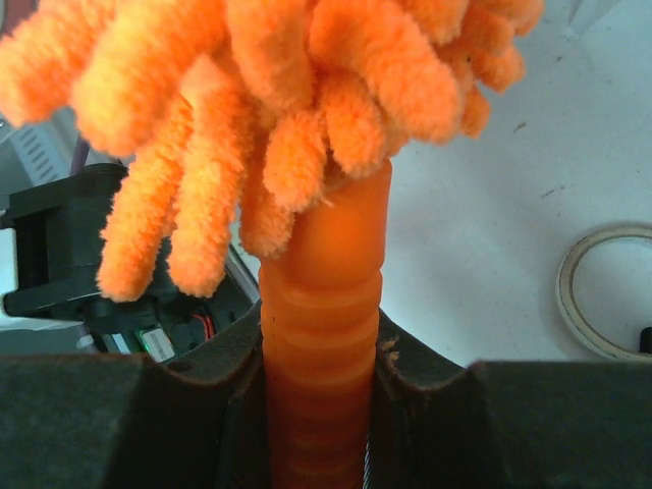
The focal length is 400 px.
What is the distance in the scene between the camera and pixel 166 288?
0.710 ft

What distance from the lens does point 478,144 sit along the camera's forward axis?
0.31 m

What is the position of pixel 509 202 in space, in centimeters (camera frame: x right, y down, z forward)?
(13.6, -3.4, 29.6)

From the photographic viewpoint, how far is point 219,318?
1.057 feet

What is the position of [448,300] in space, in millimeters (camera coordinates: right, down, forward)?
(90, 37, 292)

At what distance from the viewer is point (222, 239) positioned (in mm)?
61

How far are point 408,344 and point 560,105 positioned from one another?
0.29m

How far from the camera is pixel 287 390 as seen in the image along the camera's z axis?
0.08m

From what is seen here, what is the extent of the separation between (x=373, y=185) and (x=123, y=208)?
0.04 meters

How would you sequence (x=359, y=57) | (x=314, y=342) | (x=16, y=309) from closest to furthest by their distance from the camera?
(x=359, y=57), (x=314, y=342), (x=16, y=309)

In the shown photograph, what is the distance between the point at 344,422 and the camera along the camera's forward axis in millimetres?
87

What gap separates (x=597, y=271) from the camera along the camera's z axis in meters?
0.27

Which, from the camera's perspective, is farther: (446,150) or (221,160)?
(446,150)

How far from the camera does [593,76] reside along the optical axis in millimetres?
300

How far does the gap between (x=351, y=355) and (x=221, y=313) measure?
0.26m

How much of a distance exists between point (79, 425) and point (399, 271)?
0.28 metres

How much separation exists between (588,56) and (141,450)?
382 millimetres

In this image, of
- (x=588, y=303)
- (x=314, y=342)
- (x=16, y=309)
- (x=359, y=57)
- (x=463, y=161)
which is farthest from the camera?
(x=463, y=161)

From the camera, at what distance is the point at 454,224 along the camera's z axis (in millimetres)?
302

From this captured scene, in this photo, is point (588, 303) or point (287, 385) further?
point (588, 303)

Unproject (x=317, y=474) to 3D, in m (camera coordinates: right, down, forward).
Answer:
(-0.002, 0.052, 0.093)

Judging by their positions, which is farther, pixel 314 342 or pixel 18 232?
pixel 18 232

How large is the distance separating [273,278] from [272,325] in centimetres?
1.1
